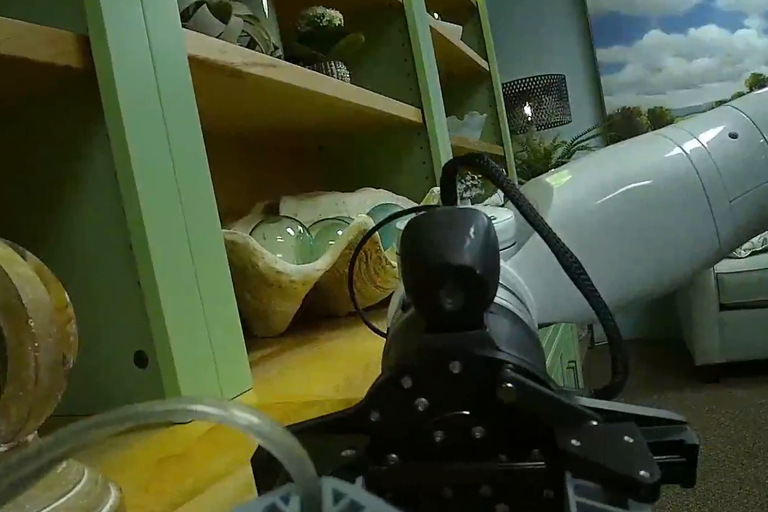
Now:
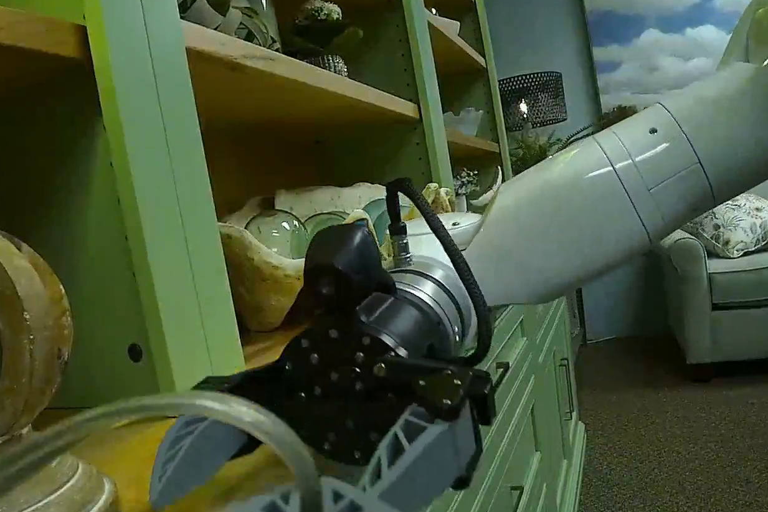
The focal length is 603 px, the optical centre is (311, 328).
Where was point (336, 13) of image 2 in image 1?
[337, 19]
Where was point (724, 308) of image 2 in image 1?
[732, 308]
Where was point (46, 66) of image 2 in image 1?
[48, 76]
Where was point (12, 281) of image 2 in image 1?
[16, 289]
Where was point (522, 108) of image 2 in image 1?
[526, 110]
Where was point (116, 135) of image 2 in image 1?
[119, 144]
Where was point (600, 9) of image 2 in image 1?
[603, 10]
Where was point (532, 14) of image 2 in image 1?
[535, 16]
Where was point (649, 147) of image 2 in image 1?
moved
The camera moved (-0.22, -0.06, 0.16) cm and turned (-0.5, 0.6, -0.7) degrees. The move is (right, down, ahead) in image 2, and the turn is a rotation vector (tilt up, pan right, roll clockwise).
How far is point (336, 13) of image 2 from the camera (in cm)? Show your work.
In image 1: (337, 19)
Lens distortion: too large to triangulate
Estimated depth: about 99.7 cm
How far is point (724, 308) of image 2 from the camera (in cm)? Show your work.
In image 1: (732, 308)
Lens distortion: too large to triangulate
Estimated depth: about 236.2 cm
